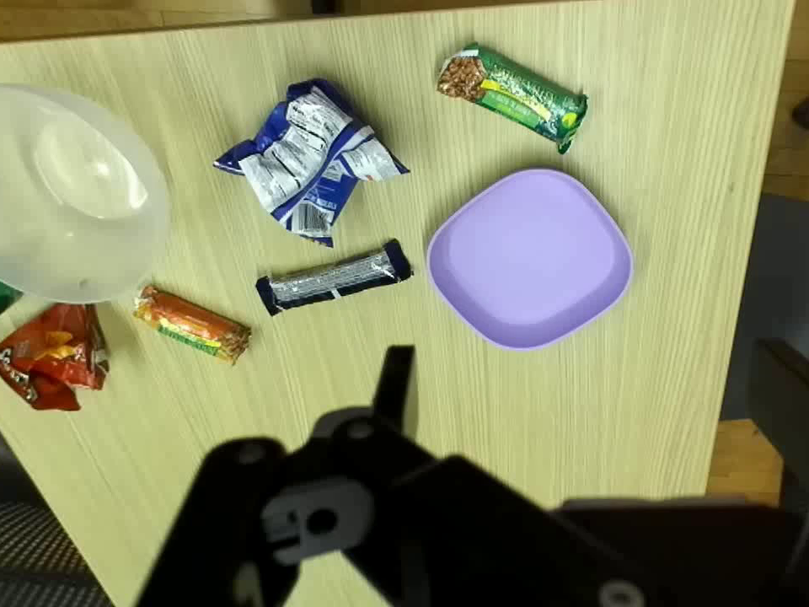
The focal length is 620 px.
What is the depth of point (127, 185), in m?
0.603
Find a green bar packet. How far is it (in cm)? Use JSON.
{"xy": [517, 94], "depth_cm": 52.6}
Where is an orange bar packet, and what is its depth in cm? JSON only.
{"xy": [192, 324], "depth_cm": 66.8}
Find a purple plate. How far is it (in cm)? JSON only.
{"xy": [532, 254], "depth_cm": 63.7}
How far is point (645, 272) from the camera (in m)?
0.646
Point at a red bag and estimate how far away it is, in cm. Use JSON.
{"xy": [56, 354], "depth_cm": 65.2}
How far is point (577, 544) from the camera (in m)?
0.077
